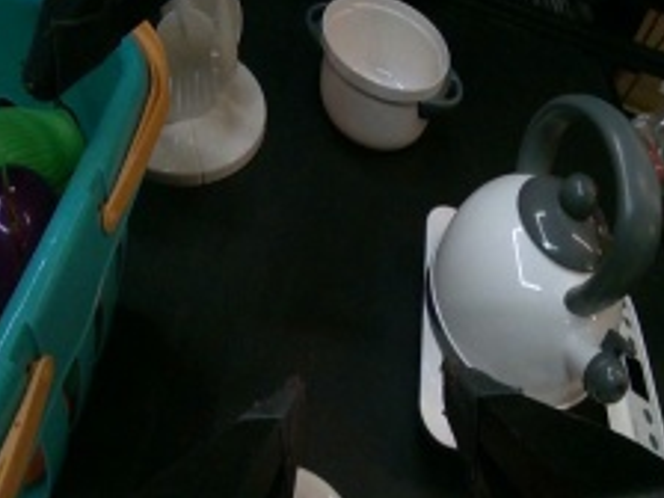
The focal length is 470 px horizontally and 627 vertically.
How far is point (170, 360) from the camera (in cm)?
28.8
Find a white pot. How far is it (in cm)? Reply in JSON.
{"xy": [383, 37], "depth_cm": 44.1}
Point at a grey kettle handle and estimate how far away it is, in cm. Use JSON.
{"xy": [638, 226], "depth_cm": 21.2}
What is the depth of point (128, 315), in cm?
29.5
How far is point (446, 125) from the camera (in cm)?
45.2
